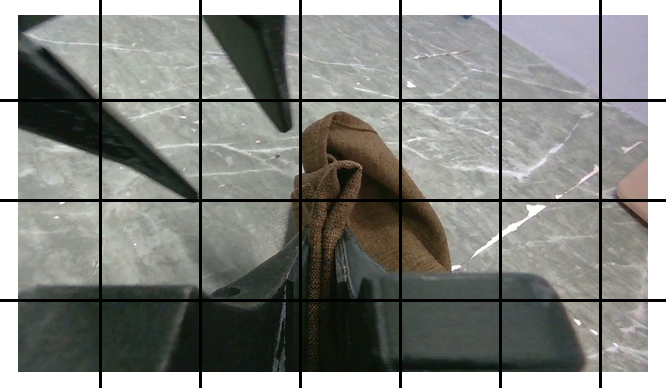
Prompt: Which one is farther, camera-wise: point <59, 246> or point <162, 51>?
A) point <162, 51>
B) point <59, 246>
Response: A

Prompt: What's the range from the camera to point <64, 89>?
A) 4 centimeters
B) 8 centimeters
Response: B

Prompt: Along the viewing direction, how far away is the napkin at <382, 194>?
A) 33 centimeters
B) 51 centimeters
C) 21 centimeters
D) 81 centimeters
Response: C

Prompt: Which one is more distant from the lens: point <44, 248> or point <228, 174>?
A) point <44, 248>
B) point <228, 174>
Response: B

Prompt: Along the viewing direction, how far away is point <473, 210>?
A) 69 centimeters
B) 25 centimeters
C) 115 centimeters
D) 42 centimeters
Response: B

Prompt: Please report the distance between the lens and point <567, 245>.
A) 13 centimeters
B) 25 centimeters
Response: B

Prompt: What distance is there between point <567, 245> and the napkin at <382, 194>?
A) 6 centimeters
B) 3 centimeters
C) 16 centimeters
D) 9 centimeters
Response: C

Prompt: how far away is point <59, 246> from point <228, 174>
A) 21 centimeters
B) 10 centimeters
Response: B

